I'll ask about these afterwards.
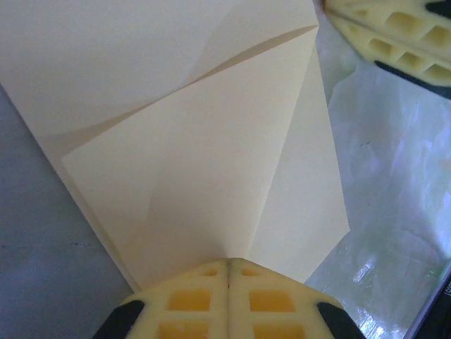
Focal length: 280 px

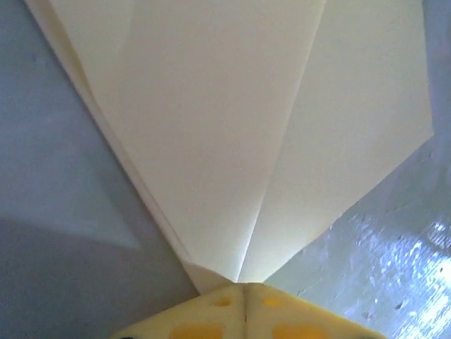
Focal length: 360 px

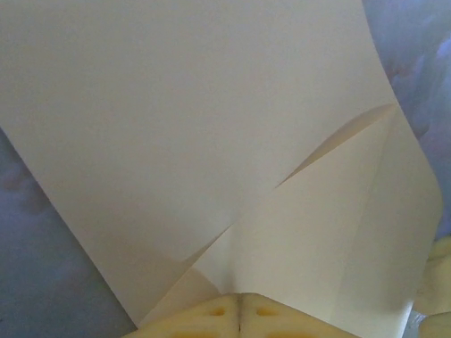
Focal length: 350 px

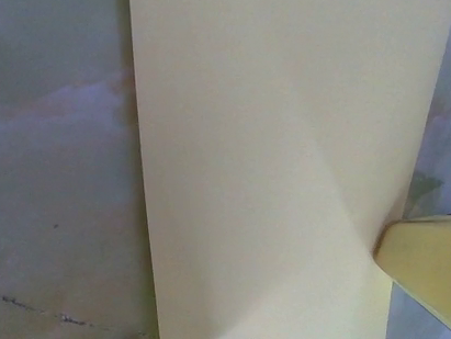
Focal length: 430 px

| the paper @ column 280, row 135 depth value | 10 centimeters. |
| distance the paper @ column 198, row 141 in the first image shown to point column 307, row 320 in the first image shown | 5 centimeters. |
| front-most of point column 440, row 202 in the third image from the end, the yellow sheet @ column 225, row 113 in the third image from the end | The yellow sheet @ column 225, row 113 in the third image from the end. |
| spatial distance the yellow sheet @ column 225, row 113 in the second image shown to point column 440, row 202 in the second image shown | 11 centimeters. |
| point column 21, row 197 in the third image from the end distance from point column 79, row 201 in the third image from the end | 1 centimeter. |
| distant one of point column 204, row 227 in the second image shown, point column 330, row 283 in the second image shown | Point column 330, row 283 in the second image shown. |
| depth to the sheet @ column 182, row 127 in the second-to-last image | 8 centimeters. |
